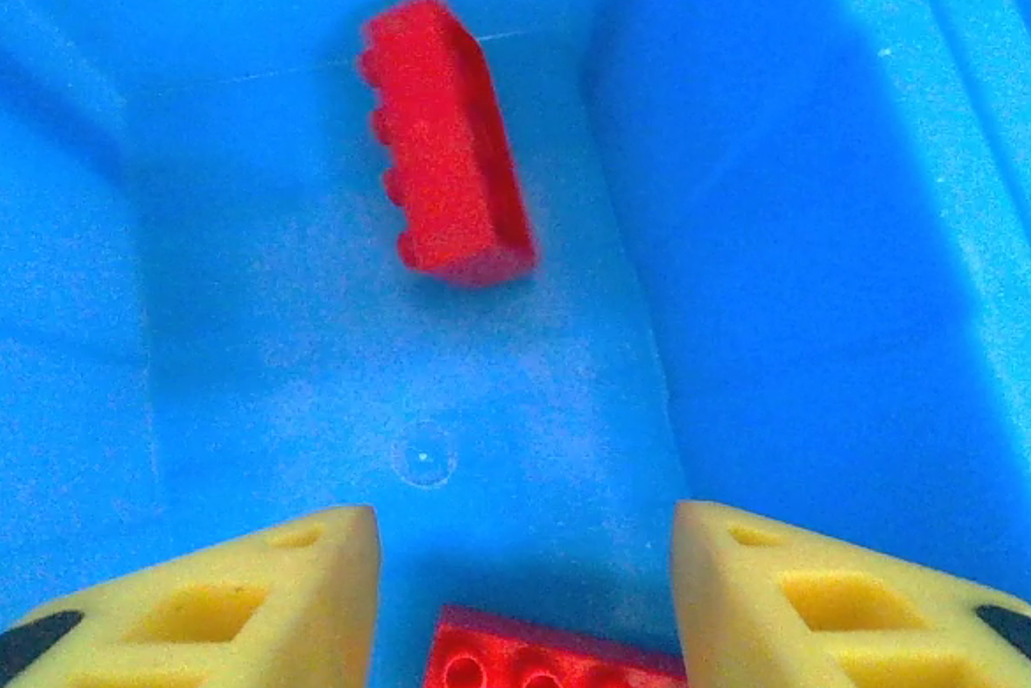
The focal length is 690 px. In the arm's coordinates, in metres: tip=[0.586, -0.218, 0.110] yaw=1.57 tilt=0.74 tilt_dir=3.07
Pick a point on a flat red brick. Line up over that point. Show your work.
Flat red brick: at (548, 669)
Spot straight below the gripper: (499, 519)
Error right in the picture ~ 0.010 m
Error up in the picture ~ -0.029 m
Picture right, in the arm's axes = (cos(yaw), sin(yaw)) = (cos(1.57), sin(1.57)) = (0.001, 1.000)
Picture up, in the arm's axes = (-sin(yaw), cos(yaw)) = (-1.000, 0.001)
Move = error right * picture right + error up * picture up = 0.010 * (0.001, 1.000) + (-0.029) * (-1.000, 0.001) = (0.029, 0.010) m
New position = tip + move = (0.586, -0.218) + (0.029, 0.010) = (0.615, -0.208) m
Length of the move = sqrt(0.029**2 + 0.010**2) = 0.031 m
Lined up before moving (within 0.02 m)? 0.031 >= 0.02, so no
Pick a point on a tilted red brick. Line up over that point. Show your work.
Tilted red brick: at (446, 140)
Spot straight below the gripper: (499, 519)
Error right in the picture ~ -0.014 m
Error up in the picture ~ 0.083 m
Picture right, in the arm's axes = (cos(yaw), sin(yaw)) = (cos(1.57), sin(1.57)) = (0.001, 1.000)
Picture up, in the arm's axes = (-sin(yaw), cos(yaw)) = (-1.000, 0.001)
Move = error right * picture right + error up * picture up = -0.014 * (0.001, 1.000) + 0.083 * (-1.000, 0.001) = (-0.083, -0.014) m
New position = tip + move = (0.586, -0.218) + (-0.083, -0.014) = (0.503, -0.232) m
Length of the move = sqrt((-0.083)**2 + (-0.014)**2) = 0.084 m
Lined up before moving (within 0.02 m)? 0.084 >= 0.02, so no
